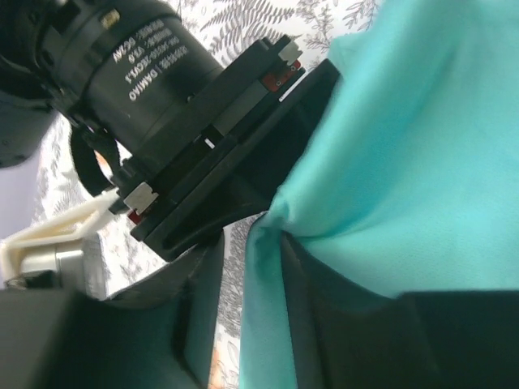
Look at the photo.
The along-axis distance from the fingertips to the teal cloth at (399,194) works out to 2.3 centimeters.
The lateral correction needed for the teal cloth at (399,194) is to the right.
